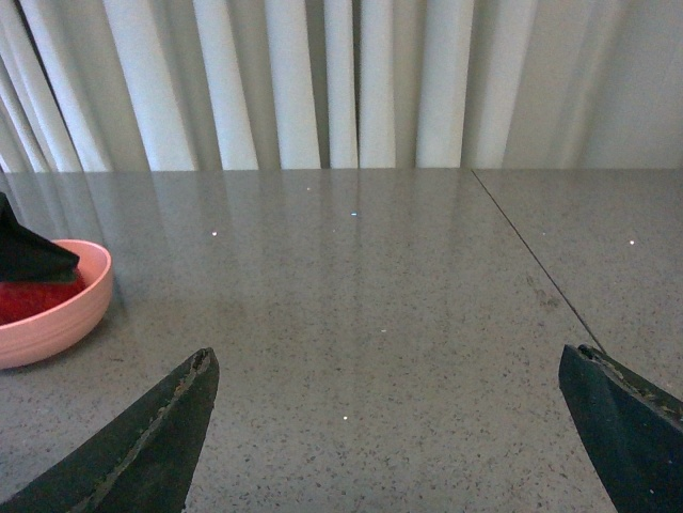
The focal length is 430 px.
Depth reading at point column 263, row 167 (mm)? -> 740 mm
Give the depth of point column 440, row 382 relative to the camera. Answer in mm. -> 302 mm
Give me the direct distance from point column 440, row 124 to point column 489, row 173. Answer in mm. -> 113 mm
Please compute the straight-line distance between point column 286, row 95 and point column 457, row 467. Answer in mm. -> 582 mm
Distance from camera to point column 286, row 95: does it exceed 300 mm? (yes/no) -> yes
